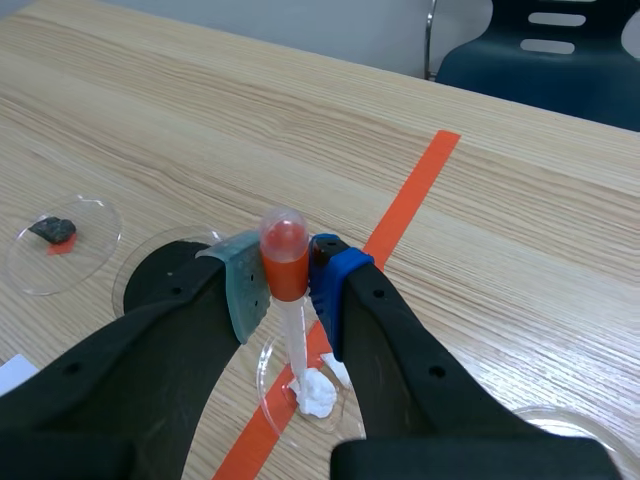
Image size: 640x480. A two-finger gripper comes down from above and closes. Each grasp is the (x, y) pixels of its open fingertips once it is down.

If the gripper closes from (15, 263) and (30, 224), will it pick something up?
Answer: No

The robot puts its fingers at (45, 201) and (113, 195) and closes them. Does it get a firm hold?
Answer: No

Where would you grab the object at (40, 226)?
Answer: [[52, 255], [62, 217]]

